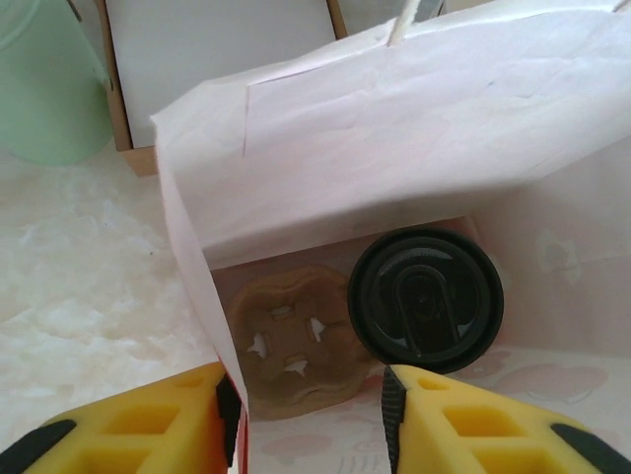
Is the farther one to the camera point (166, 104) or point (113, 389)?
point (166, 104)

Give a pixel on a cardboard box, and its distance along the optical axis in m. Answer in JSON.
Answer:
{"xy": [216, 60], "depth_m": 0.347}

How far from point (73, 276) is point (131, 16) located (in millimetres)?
230

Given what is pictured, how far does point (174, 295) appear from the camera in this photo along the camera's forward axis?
31.7 cm

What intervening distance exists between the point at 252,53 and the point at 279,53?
25 millimetres

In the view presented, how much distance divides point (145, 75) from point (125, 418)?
0.33 m

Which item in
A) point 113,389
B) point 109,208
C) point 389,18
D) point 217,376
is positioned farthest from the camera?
point 389,18

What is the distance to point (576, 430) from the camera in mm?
63

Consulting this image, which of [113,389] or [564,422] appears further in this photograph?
[113,389]

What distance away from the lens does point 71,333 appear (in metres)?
0.30

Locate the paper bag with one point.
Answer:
[394,129]

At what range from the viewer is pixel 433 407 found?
0.229 ft

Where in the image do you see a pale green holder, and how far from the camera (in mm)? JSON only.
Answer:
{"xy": [44, 84], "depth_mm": 237}

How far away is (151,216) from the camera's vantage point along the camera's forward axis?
1.063 feet

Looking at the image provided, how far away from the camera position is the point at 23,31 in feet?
0.66

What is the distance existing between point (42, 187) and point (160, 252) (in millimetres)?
108

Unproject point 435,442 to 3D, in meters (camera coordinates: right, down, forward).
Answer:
(0.020, 0.033, 0.062)

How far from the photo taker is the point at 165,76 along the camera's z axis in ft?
1.10

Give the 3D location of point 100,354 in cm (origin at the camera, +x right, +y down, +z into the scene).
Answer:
(-16.3, 8.8, 30.0)

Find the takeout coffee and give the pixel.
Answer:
(426,298)

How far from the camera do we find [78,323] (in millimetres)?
301
